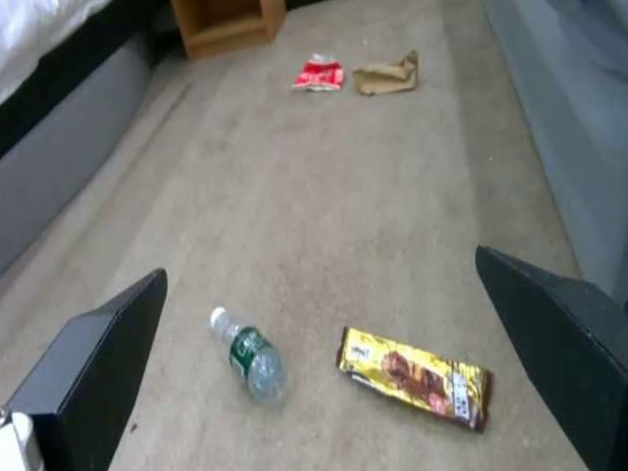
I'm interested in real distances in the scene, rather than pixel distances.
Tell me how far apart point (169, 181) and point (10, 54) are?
1.435 ft

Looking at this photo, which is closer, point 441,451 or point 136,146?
point 441,451

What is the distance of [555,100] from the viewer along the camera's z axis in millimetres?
587

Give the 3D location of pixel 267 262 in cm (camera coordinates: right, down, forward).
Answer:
(-9.3, 4.0, 76.9)

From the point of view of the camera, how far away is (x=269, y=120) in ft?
3.80

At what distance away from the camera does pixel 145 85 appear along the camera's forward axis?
1593 mm

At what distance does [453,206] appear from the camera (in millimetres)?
758

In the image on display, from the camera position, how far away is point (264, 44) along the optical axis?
160.9 cm

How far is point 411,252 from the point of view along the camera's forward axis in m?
0.71

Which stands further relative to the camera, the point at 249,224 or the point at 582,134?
the point at 249,224

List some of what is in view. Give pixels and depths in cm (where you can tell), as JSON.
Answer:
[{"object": "wooden nightstand", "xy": [227, 1], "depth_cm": 184.0}, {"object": "clear bottle", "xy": [251, 354]}, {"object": "carpet", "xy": [356, 181], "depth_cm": 87.1}, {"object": "bed", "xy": [0, 55], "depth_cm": 87.8}, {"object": "tan paper bag", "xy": [387, 75], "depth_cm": 109.1}, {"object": "sofa", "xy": [592, 80], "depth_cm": 45.6}]

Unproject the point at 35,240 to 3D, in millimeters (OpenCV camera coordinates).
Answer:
(-767, 10, 1024)

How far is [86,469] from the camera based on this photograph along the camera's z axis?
0.08 m

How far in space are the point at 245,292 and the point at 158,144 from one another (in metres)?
0.69

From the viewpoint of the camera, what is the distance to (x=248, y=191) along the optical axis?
3.093 feet

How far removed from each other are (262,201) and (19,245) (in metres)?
0.67

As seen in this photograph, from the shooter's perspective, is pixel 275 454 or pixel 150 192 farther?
pixel 150 192

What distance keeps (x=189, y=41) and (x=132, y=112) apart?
397 mm
